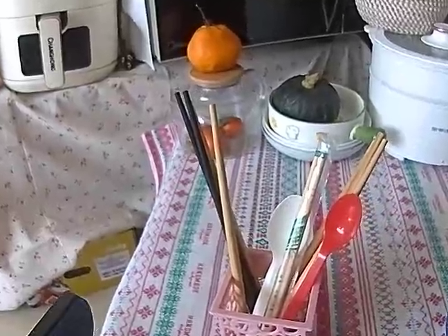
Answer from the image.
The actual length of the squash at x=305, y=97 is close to 105 millimetres.
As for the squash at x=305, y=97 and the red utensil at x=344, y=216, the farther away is the squash.
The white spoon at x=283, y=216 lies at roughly 351 millimetres from the camera.
